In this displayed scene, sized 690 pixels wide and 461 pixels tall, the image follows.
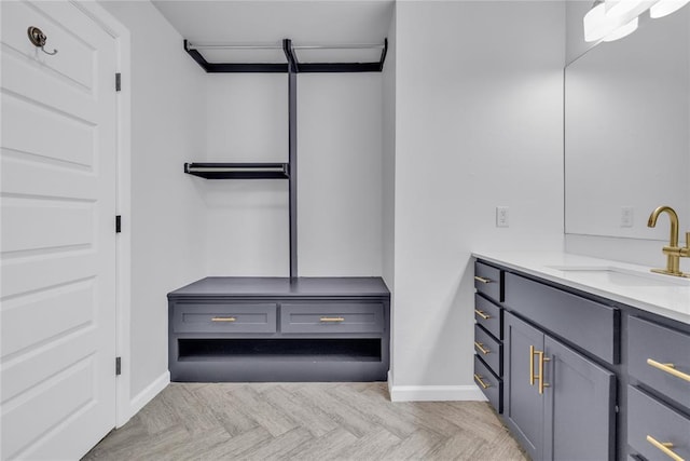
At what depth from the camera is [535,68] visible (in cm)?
208

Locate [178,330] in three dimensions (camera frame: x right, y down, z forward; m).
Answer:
(-1.10, 0.66, 2.30)

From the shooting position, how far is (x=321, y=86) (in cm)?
287

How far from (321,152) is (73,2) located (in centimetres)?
173

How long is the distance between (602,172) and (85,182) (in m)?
2.53

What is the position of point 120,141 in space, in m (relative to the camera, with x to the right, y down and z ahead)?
(-1.16, -0.46, 1.81)

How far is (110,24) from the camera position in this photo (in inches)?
67.8

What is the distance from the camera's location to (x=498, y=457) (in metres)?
1.62

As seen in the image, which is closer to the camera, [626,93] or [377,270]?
[626,93]

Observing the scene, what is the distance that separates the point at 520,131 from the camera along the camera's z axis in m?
2.07

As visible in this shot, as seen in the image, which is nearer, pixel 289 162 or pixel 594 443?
pixel 594 443

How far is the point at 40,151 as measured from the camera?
1.36 metres

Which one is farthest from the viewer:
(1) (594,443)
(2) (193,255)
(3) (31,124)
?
(2) (193,255)

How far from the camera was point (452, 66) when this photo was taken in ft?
6.77

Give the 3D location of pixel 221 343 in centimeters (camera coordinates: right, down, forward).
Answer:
(-93, 85, 263)

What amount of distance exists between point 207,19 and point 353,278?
209 centimetres

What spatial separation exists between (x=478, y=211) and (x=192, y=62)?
91.1 inches

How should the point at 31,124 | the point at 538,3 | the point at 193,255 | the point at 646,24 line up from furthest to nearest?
the point at 193,255, the point at 538,3, the point at 646,24, the point at 31,124

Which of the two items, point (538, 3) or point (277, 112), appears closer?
point (538, 3)

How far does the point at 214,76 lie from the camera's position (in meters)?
2.88

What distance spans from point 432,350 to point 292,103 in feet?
6.52

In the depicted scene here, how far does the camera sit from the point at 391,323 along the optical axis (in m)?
2.18

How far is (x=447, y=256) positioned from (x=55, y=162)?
1.95m
